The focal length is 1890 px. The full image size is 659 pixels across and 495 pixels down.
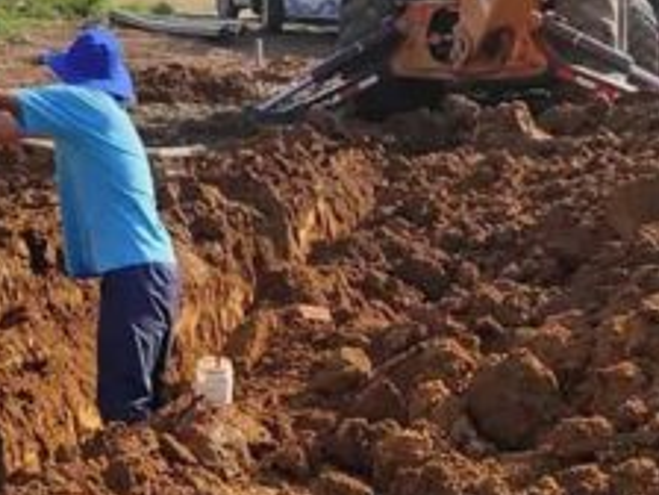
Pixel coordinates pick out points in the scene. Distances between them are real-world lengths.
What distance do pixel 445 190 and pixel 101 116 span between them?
353 centimetres

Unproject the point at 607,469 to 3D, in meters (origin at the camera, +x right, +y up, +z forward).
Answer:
(0.70, -0.57, 4.94)

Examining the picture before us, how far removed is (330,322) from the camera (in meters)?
7.76

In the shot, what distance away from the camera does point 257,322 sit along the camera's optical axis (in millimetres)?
7739

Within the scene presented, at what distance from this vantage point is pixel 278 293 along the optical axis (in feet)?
27.2

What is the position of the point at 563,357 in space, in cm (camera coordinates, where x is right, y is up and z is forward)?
(71, -34, 597)

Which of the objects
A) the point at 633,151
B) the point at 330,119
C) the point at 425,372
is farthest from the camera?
the point at 330,119

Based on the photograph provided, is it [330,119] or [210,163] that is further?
[330,119]

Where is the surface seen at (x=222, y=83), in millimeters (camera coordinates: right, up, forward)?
(-826, 1254, 14582)

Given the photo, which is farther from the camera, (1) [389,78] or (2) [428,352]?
(1) [389,78]

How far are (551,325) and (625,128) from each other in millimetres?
4128

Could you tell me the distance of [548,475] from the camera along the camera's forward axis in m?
5.00

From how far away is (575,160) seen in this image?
9.75 metres

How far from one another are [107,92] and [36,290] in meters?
1.01

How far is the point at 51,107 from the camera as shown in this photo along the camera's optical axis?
612cm

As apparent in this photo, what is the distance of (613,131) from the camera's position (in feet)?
34.1

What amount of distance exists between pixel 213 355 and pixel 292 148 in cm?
238

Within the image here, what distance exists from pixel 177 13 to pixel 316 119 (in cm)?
1633

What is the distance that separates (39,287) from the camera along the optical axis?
23.1 ft

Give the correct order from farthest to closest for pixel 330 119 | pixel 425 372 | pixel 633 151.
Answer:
pixel 330 119, pixel 633 151, pixel 425 372

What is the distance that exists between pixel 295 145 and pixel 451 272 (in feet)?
6.55

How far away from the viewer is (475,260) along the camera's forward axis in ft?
27.2

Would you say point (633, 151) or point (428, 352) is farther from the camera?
point (633, 151)
